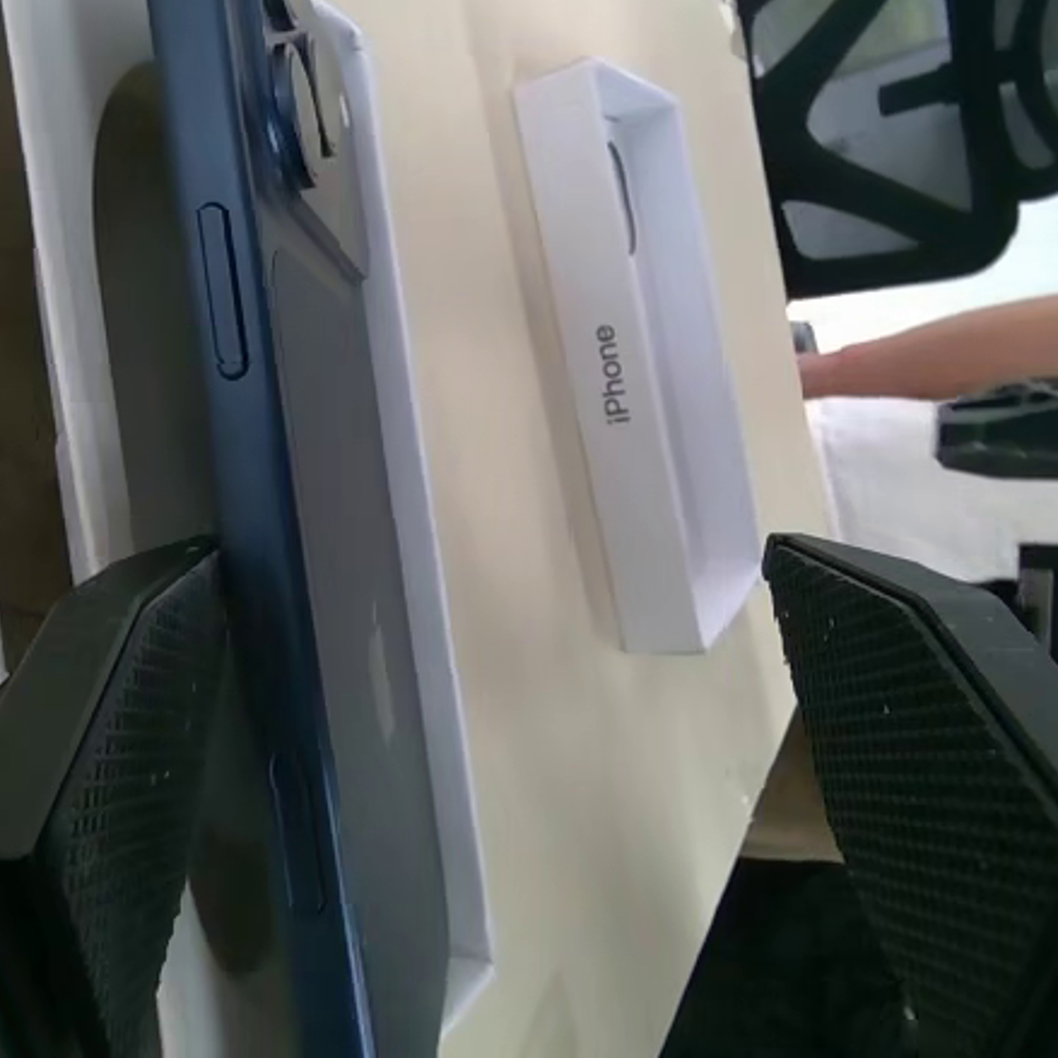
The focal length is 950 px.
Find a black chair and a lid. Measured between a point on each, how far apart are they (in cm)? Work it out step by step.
Black chair: at (921, 97), depth ≈ 116.7 cm
Lid: at (644, 384), depth ≈ 29.1 cm
Gap across the image ≈ 71.7 cm
Depth gap = 116.7 - 29.1 = 87.6 cm
Distance = √(gap across the image² + depth gap²) = √(71.7² + 87.6²) = 113.2 cm
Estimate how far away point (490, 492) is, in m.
0.233
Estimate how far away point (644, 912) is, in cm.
29.7
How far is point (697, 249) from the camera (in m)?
0.341
